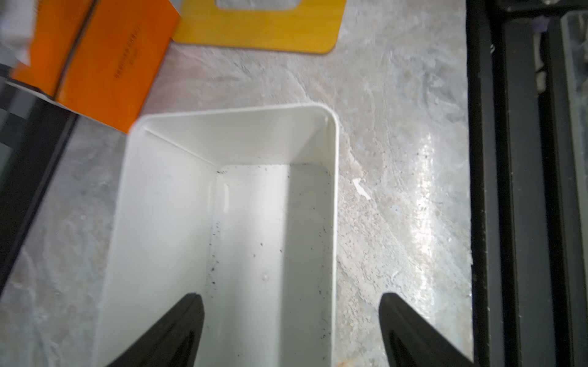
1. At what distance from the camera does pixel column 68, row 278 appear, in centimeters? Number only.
24.3
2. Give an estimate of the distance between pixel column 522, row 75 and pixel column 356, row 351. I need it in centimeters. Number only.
24.9
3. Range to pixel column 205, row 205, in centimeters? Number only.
20.1
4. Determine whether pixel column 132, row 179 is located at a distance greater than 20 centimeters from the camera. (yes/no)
No.
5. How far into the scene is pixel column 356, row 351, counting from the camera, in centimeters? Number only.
16.7
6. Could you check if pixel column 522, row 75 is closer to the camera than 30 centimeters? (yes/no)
Yes.
